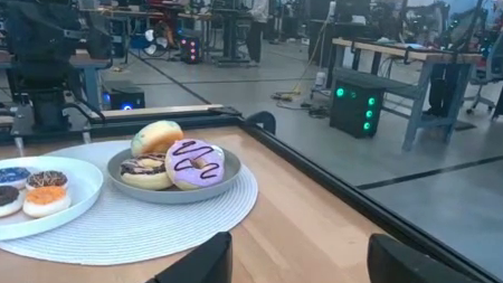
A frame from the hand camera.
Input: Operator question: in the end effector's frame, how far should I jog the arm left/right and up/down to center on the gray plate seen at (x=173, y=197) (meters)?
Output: left 0.131, down 0.115
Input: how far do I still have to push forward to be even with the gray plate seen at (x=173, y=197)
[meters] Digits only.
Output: 0.346
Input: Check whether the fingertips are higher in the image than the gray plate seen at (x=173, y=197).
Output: no
